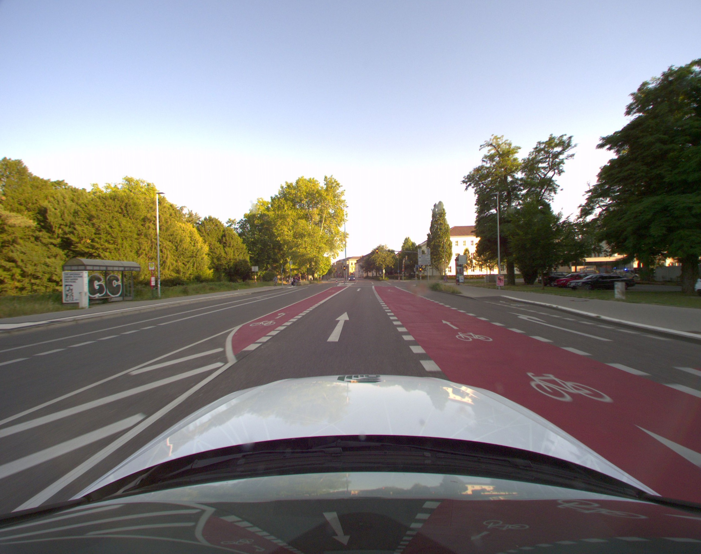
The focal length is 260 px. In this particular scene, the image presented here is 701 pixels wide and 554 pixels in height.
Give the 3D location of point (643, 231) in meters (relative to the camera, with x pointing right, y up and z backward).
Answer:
(18.95, 2.82, -17.27)

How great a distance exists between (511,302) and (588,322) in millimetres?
6885

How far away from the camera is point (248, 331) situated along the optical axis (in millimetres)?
7376

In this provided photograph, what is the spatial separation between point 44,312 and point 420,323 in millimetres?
18616

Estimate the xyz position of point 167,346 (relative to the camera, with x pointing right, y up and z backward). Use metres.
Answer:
(-4.32, -1.61, -6.02)

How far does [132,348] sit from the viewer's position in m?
6.04

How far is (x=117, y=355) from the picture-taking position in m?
5.51

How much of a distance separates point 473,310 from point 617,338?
511cm

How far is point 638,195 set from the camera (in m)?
20.1

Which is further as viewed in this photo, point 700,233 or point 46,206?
point 46,206

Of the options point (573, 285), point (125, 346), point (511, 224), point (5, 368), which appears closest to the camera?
point (5, 368)

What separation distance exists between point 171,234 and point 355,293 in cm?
4163

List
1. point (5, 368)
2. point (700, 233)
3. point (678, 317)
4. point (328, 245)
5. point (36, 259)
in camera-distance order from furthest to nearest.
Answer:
point (328, 245) → point (36, 259) → point (700, 233) → point (678, 317) → point (5, 368)

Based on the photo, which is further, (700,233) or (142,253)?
(142,253)

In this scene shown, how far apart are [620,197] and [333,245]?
59.2m

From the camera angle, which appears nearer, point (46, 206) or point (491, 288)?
point (491, 288)

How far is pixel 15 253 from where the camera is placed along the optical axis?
33.4 metres

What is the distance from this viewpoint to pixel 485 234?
29.9 meters

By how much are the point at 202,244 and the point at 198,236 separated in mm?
2798

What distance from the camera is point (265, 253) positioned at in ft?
244

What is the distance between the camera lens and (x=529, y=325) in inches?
311

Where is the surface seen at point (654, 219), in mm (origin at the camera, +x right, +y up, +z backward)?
(19112, 3537, -16787)

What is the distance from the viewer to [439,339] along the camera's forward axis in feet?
19.9
